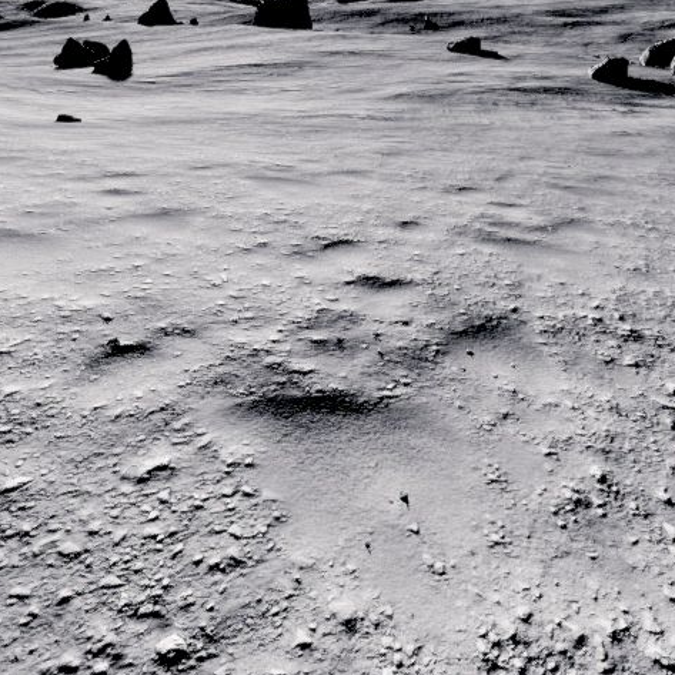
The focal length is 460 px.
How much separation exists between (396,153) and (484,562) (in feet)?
33.7

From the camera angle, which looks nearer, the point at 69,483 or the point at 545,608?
the point at 545,608

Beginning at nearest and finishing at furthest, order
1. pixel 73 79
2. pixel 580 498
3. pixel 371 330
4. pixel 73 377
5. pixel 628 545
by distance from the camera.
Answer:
pixel 628 545 → pixel 580 498 → pixel 73 377 → pixel 371 330 → pixel 73 79

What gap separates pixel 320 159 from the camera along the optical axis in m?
9.58

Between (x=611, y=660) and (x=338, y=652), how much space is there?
3.49 feet

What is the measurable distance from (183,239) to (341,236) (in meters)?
1.82

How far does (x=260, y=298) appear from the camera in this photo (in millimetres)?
4050

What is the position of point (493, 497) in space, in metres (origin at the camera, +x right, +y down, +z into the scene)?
(0.82, 0.82, 2.41)

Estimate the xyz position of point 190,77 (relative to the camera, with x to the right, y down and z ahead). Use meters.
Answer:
(-9.65, -17.24, 29.51)

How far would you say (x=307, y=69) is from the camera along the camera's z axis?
31.1 metres

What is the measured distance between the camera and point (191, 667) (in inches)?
66.8

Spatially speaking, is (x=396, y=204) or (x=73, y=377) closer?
(x=73, y=377)

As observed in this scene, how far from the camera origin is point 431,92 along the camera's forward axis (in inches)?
876

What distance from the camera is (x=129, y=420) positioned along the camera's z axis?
8.60ft

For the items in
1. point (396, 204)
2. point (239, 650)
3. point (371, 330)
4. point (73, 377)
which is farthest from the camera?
point (396, 204)

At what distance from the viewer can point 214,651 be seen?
174 centimetres

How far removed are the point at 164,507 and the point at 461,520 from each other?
1.40m

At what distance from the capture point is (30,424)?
8.31ft

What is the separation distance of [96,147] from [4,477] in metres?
8.89

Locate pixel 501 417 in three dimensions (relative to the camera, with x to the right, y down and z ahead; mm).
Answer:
(1072, 508, 2957)

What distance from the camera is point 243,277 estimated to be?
438 cm

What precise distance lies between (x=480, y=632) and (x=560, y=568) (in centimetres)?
53

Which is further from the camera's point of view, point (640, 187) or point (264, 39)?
point (264, 39)
